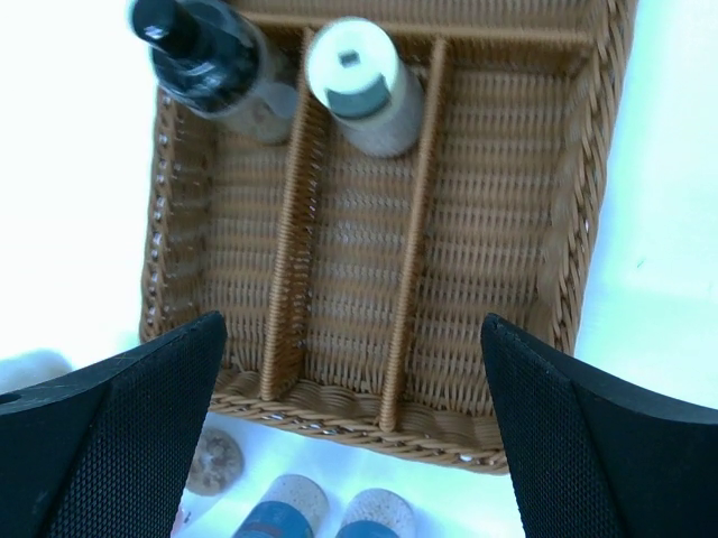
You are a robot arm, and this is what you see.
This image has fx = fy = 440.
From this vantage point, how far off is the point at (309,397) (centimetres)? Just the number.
32.7
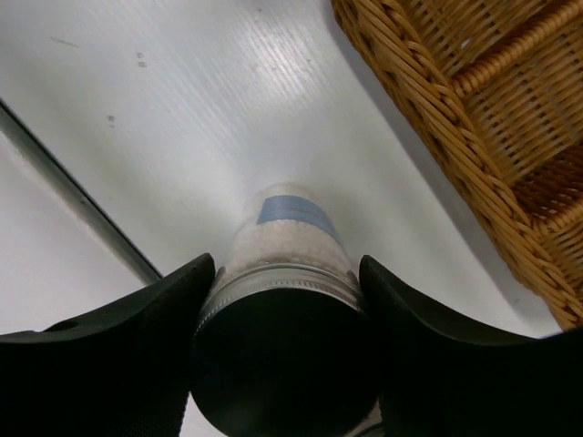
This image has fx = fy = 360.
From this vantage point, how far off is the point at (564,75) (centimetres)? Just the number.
21.7
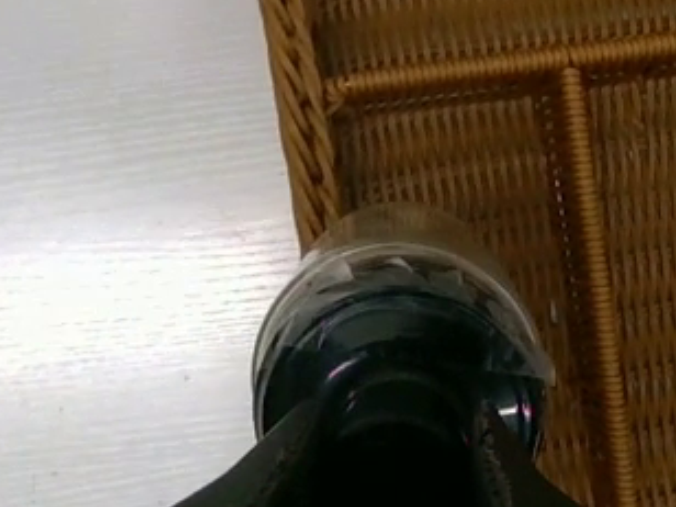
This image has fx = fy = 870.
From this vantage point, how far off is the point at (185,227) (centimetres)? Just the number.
37.4
